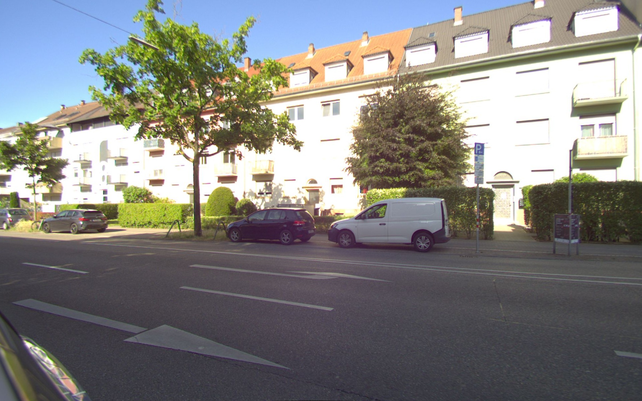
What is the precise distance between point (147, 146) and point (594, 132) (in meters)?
36.5

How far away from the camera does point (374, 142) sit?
1872 centimetres

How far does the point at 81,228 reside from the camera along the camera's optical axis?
19658mm

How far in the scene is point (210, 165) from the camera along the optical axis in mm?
31359

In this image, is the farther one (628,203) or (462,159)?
(462,159)

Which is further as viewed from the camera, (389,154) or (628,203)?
(389,154)

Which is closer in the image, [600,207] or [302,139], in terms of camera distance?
[600,207]

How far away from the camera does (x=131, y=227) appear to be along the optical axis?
24.5m

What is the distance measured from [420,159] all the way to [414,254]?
8.77 meters

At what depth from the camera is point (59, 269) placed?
773 centimetres

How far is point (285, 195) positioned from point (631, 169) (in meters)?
22.0

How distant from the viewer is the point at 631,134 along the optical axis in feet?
59.3

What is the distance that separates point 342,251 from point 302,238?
2258 millimetres

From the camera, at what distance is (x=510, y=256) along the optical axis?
1026cm

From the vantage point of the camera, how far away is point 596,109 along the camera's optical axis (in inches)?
740

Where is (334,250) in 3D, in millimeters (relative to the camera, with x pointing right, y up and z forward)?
(691, -1820, 12272)

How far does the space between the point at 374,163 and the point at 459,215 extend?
5825 mm

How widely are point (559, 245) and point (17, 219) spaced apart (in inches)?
1300

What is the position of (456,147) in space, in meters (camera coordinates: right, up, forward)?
(7.47, 2.70, 17.73)

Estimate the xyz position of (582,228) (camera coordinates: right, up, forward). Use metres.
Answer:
(8.41, -0.89, 10.53)

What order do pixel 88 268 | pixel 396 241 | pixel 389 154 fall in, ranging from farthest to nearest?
pixel 389 154, pixel 396 241, pixel 88 268

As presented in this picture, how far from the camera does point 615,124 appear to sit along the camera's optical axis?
1853cm

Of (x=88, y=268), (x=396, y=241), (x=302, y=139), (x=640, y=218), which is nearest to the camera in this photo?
(x=88, y=268)
